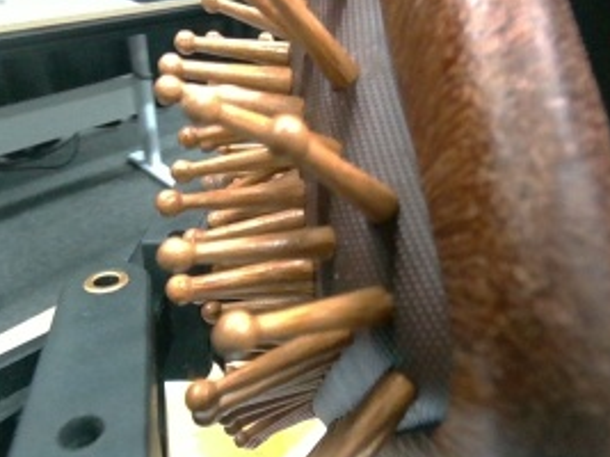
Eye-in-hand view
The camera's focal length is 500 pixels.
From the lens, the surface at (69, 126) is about 5.5 feet away.
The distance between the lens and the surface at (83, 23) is 3.4 feet.
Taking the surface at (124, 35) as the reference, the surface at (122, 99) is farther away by 2.2 feet.
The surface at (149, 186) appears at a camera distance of 6.2 feet.
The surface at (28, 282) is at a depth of 4.7 feet.
